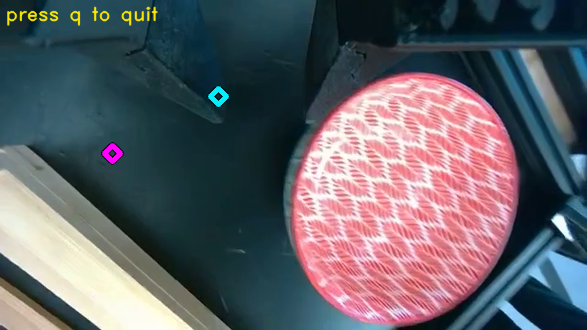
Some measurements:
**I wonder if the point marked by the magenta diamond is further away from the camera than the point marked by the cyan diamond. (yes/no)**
Yes

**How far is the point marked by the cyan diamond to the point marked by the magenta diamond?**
0.09 metres

